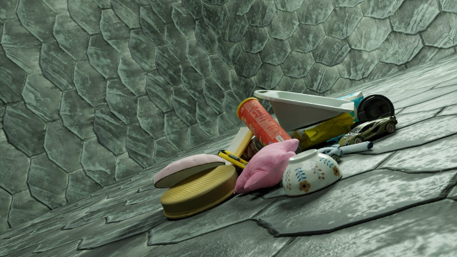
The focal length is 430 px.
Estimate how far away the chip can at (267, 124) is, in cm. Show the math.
Edges: (244, 99), (282, 141)
Real size parallel to the image plane ≈ 14.6 cm
Size in the image = √((282 − 244)² + (141 − 99)²) = 57 px
Depth = focal length × real size ÷ size in the image = 430 × 14.6 ÷ 57 = 110.1 cm
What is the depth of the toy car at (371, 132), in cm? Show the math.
Edges: (340, 138), (396, 124)
Real size parallel to the image plane ≈ 13.7 cm
Size in the image = √((396 − 340)² + (138 − 124)²) = 58 px
Depth = focal length × real size ÷ size in the image = 430 × 13.7 ÷ 58 = 101.6 cm
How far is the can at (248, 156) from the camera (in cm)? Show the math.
Edges: (262, 143), (237, 172)
Real size parallel to the image plane ≈ 10.7 cm
Size in the image = √((262 − 237)² + (172 − 143)²) = 38 px
Depth = focal length × real size ÷ size in the image = 430 × 10.7 ÷ 38 = 121.1 cm
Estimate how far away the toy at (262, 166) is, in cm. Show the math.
Edges: (235, 192), (298, 140)
Real size parallel to the image plane ≈ 18.0 cm
Size in the image = √((298 − 235)² + (192 − 140)²) = 82 px
Depth = focal length × real size ÷ size in the image = 430 × 18.0 ÷ 82 = 94.4 cm
